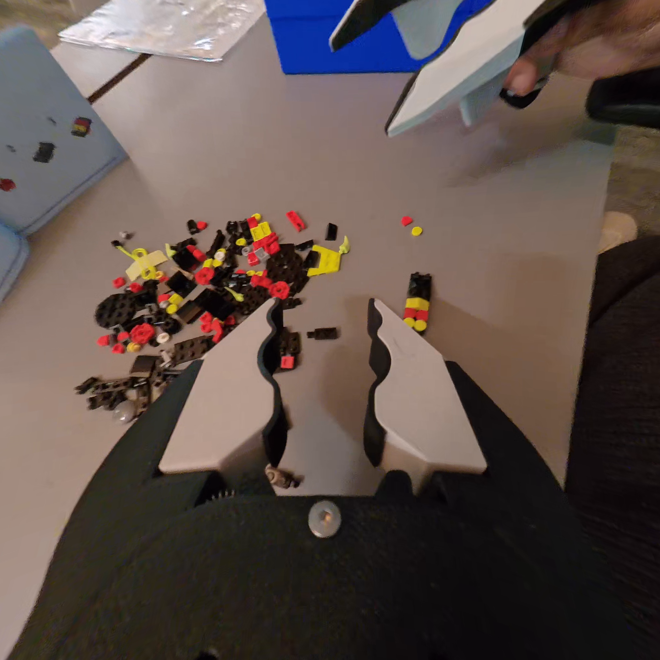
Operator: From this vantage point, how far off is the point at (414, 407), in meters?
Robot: 0.076 meters
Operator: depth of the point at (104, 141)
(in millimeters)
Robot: 285 millimeters
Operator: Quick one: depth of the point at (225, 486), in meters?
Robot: 0.064 meters
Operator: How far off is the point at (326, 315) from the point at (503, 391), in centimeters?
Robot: 13.2 centimeters
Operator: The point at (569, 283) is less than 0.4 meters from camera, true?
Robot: Yes
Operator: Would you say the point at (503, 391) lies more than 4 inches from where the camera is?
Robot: Yes
